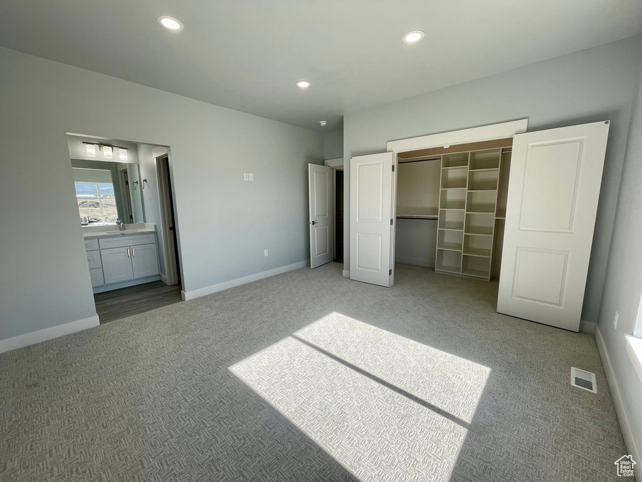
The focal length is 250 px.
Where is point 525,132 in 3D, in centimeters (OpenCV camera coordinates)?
(216, -115, 267)

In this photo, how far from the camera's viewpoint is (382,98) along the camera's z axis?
135 inches

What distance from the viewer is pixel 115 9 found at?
5.74 ft

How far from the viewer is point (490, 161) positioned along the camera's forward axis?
4227mm

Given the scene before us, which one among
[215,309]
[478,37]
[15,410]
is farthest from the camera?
[215,309]

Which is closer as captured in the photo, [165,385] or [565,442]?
[565,442]

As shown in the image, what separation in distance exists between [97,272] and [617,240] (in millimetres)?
6050

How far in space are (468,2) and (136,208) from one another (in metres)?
5.13

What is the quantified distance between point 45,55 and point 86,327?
2653 mm

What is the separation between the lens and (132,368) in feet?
6.84

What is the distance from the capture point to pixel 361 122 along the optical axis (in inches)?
154

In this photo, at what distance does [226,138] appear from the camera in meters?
3.74

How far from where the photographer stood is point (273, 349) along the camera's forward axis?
7.59ft

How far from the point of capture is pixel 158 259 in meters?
4.39

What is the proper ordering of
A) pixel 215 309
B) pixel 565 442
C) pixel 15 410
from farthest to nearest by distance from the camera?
pixel 215 309
pixel 15 410
pixel 565 442

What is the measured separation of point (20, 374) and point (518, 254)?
15.3 ft

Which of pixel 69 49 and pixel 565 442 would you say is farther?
pixel 69 49

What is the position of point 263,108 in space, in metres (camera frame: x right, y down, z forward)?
(-0.85, -1.95, 3.72)

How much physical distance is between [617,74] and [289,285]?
423cm

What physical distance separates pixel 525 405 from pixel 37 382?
350cm

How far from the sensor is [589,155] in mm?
2266

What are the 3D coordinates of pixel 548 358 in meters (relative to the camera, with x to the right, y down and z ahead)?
(1.91, 0.98, 2.13)

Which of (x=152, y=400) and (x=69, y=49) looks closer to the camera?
(x=152, y=400)
